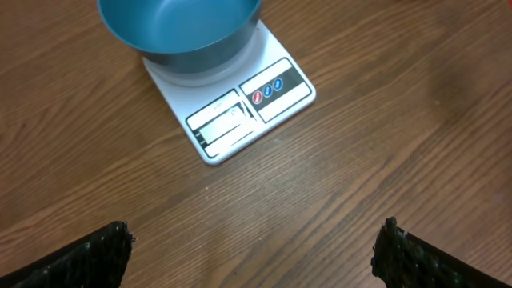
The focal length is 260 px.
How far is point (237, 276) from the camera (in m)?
0.265
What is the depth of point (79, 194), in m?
0.300
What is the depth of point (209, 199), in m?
0.289
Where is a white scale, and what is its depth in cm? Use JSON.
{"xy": [230, 101], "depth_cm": 29.8}
